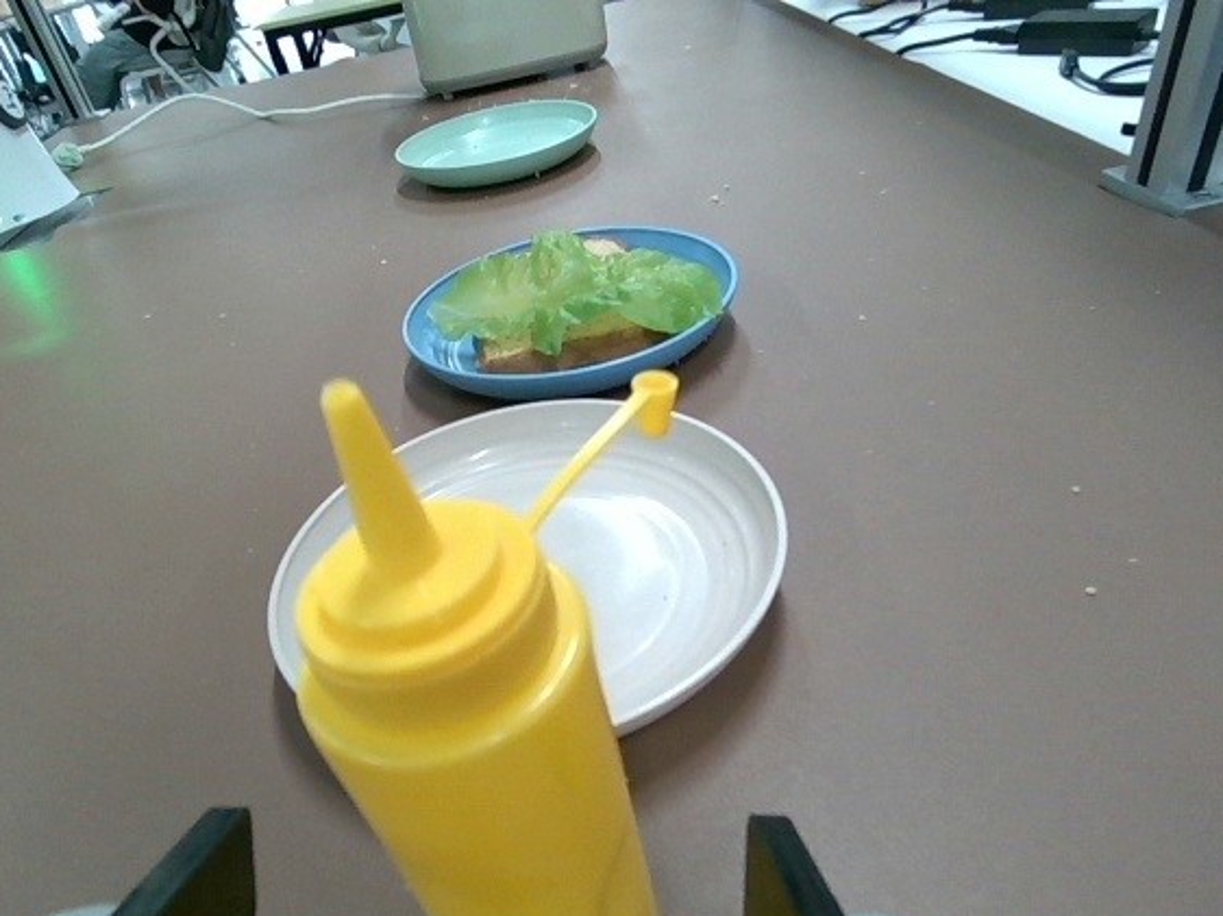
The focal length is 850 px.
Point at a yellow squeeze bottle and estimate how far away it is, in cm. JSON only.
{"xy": [453, 706], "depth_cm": 11.4}
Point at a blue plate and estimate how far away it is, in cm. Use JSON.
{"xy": [449, 360], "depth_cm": 47.5}
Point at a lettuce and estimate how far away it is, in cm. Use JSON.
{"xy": [536, 292], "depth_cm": 47.7}
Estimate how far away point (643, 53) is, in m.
1.11
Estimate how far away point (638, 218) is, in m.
0.64
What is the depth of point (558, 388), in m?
0.43
